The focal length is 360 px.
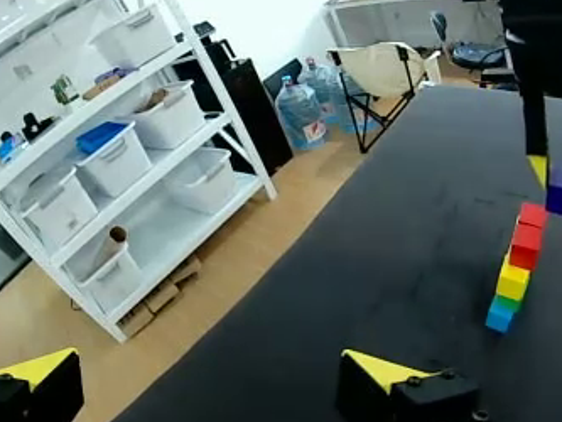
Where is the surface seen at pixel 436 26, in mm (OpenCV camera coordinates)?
(805, -888, 1461)

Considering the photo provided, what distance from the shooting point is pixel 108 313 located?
1.433 m

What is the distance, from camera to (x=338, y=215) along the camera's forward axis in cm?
58.7

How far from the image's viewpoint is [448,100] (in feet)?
2.479

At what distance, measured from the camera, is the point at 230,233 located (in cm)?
186.0

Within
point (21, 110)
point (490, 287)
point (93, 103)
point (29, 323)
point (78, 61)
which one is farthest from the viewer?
point (29, 323)

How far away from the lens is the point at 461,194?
0.522 meters

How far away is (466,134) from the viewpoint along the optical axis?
63.3cm

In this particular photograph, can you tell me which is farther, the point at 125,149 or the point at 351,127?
the point at 351,127

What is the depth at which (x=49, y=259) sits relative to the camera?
117.0 centimetres

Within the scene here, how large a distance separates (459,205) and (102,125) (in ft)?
4.991

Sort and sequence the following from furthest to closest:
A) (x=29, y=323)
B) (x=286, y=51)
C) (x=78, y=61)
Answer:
1. (x=286, y=51)
2. (x=29, y=323)
3. (x=78, y=61)

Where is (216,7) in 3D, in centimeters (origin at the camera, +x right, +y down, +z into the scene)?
(-34.7, -130.2, 198.0)

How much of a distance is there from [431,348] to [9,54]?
73.63 inches

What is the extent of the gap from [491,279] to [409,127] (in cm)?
42.0

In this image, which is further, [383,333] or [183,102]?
[183,102]

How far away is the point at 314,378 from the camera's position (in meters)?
0.382

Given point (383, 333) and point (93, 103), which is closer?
point (383, 333)

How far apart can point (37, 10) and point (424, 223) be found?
54.54 inches

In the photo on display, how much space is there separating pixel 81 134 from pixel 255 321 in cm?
148.9

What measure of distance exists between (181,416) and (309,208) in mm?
1476

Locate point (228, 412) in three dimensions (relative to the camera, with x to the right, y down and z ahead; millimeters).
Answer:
(-53, 242, 375)

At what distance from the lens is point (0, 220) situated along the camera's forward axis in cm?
100.9
